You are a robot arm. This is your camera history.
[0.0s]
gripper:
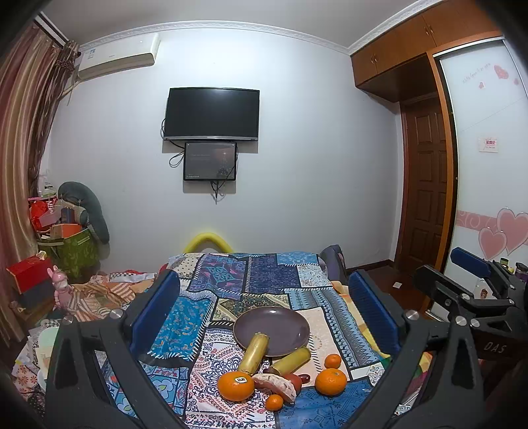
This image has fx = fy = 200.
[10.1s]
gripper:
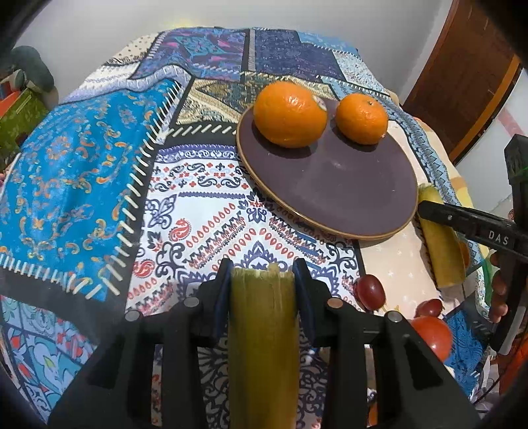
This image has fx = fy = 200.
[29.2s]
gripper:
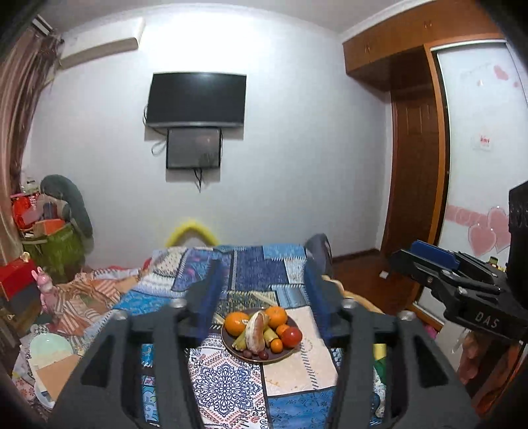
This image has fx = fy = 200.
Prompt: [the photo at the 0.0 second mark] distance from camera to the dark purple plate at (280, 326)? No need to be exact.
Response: 0.48 meters

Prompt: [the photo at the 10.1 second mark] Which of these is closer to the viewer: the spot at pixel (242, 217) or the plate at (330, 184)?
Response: the spot at pixel (242, 217)

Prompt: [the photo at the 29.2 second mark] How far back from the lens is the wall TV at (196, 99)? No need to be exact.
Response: 1.22 meters

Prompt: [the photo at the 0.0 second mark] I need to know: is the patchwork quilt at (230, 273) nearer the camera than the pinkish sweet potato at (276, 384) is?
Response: no

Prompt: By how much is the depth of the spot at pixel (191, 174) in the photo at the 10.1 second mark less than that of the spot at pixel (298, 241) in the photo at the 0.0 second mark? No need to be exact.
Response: 1.61 meters

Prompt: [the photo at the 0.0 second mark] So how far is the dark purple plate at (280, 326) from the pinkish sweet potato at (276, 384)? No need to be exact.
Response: 0.24 meters

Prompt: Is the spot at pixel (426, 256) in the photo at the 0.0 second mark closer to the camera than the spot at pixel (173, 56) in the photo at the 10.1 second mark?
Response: no

